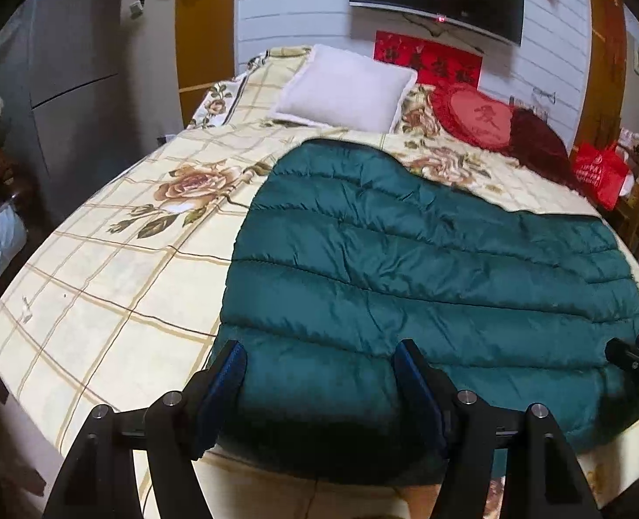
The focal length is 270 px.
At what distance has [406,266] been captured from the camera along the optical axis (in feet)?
0.496

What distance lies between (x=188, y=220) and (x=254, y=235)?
23.4 cm

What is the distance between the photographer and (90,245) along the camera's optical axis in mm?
307

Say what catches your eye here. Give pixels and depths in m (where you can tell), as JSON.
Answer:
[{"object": "grey cabinet", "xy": [72, 68]}, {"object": "red bag", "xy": [598, 173]}, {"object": "dark teal quilted jacket", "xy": [410, 260], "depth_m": 0.153}, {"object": "white pillow", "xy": [348, 94], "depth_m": 0.722}]

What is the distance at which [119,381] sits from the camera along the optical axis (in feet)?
0.549

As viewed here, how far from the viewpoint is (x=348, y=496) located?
0.401ft

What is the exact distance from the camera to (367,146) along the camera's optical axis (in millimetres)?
222

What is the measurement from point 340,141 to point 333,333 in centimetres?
17.5

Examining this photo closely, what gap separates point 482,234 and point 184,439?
207mm

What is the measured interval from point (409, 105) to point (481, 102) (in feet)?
1.137

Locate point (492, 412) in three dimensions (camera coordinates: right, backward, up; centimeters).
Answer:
(5.2, -5.9, -4.5)

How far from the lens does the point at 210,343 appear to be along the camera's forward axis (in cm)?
20.7

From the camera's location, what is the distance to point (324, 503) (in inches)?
4.65

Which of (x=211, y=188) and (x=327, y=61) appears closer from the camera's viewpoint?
(x=211, y=188)

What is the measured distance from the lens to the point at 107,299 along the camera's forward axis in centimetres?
23.4

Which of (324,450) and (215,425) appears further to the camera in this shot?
(324,450)

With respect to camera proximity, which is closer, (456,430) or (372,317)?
(456,430)

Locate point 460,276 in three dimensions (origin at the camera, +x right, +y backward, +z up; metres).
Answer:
(0.085, -0.147, -0.009)
